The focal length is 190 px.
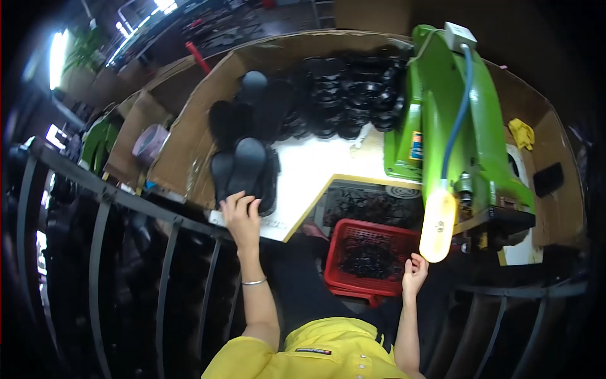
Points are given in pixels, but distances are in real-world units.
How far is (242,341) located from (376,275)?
1008 millimetres

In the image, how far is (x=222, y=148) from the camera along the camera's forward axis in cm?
53.9

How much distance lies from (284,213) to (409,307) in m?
0.422

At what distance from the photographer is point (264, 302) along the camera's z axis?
15.06 inches

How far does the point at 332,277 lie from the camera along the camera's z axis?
1027mm

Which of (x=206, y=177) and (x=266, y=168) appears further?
(x=206, y=177)

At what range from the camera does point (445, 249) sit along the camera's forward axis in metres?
0.161

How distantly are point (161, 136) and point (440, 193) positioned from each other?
970 mm

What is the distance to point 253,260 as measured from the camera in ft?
1.269

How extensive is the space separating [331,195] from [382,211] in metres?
0.371

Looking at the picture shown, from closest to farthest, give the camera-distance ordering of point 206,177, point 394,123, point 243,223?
point 243,223 < point 394,123 < point 206,177

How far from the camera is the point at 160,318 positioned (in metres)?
0.395

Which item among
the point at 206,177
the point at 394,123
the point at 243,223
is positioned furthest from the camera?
the point at 206,177

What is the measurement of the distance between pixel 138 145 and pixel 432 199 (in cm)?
116.3

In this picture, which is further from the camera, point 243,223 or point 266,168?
point 266,168

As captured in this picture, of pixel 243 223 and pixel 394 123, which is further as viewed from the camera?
pixel 394 123

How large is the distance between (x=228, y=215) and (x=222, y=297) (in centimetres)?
64.3

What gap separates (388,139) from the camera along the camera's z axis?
0.507 meters

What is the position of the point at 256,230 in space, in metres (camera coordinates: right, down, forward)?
(-0.100, 0.076, 0.400)

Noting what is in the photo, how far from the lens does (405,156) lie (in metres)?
0.443

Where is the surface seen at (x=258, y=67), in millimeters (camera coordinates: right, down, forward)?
(-175, -485, 611)

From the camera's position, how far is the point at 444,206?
0.166 m

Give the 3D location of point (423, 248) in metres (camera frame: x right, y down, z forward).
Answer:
(0.131, 0.059, 0.178)
